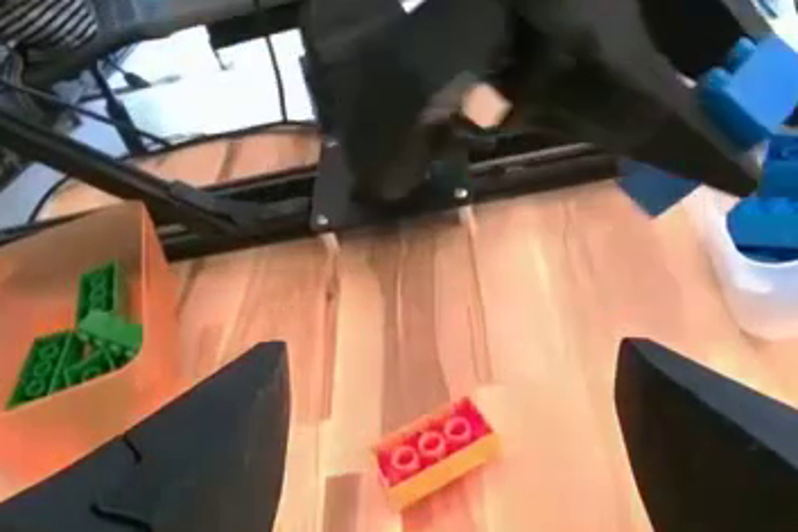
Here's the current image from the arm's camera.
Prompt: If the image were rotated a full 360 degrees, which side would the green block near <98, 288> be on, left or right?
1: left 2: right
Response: 1: left

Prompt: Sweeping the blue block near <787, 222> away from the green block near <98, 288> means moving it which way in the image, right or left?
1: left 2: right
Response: 2: right

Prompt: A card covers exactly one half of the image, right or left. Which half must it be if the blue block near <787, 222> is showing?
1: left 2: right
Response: 1: left

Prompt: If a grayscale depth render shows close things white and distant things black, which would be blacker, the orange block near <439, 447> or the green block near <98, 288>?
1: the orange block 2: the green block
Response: 2: the green block

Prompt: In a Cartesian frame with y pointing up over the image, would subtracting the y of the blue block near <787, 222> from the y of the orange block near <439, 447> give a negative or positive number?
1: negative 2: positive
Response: 1: negative

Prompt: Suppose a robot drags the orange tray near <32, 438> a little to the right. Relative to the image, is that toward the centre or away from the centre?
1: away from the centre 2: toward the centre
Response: 2: toward the centre

